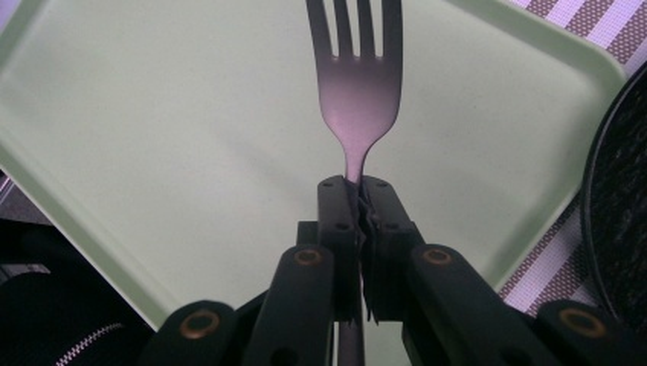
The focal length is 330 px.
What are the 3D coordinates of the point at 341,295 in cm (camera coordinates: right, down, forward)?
(0.4, 2.5, 7.5)

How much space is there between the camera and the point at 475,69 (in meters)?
0.18

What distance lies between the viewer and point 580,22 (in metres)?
0.17

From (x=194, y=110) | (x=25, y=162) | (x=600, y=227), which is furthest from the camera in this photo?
(x=25, y=162)

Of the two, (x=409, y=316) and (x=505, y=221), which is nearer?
(x=409, y=316)

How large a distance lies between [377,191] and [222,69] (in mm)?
170

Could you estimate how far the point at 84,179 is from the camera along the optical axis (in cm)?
24.0

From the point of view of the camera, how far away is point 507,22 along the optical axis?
0.18 meters

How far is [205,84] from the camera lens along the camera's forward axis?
22.4 centimetres

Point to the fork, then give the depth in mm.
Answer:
(356, 75), 97 mm

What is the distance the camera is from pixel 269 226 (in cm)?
20.5

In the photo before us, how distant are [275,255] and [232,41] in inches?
5.65

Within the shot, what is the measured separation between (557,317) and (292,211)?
0.520ft

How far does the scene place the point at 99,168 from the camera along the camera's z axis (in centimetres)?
23.8

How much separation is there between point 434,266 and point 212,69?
20.7cm

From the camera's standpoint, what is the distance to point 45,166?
0.819 ft

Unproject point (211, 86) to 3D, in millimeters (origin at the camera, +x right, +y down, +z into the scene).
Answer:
(-75, -65, 223)

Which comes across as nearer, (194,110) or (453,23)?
(453,23)
